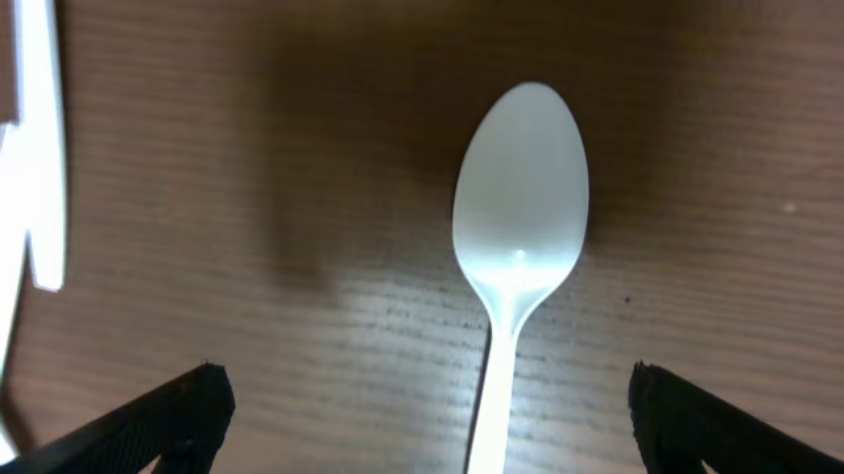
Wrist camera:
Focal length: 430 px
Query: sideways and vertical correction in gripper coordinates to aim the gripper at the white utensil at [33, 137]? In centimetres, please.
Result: left: 11.5 centimetres / up: 4.4 centimetres
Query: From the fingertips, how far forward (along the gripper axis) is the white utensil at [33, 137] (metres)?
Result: 0.055 metres
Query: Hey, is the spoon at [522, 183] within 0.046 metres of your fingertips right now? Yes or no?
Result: no
